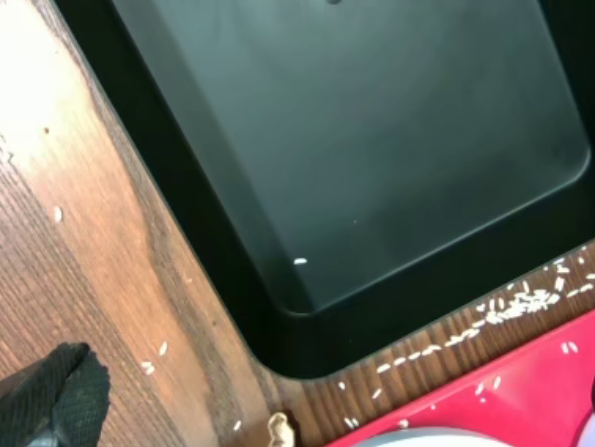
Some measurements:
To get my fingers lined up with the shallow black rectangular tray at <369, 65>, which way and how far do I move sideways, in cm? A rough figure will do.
1 right

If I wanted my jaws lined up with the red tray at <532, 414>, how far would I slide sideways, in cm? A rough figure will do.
9 right

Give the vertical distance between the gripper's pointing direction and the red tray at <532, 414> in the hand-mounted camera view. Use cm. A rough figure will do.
15 down

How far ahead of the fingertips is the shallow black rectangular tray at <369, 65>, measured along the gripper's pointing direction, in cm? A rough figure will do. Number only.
15

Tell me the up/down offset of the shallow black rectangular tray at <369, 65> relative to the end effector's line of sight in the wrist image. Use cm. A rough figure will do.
2 up

